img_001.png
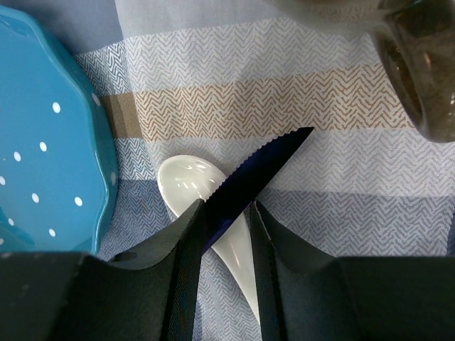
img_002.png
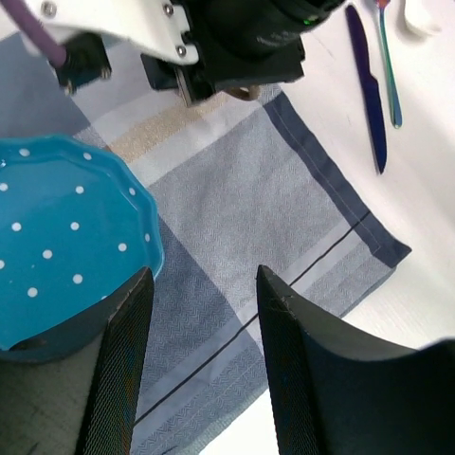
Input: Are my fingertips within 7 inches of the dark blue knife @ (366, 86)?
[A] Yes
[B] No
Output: [B]
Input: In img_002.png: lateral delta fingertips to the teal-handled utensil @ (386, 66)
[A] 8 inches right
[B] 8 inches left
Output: [A]
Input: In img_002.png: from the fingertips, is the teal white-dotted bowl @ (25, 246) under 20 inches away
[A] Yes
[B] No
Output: [A]
